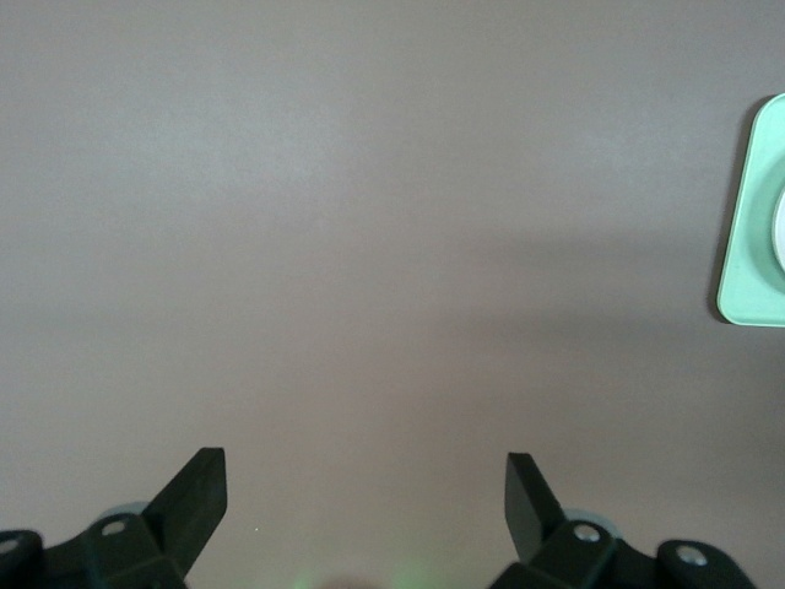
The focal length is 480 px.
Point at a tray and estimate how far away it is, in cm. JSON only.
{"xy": [751, 297], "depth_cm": 57.1}
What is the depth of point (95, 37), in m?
0.521
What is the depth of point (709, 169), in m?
0.545
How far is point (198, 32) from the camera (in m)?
0.519
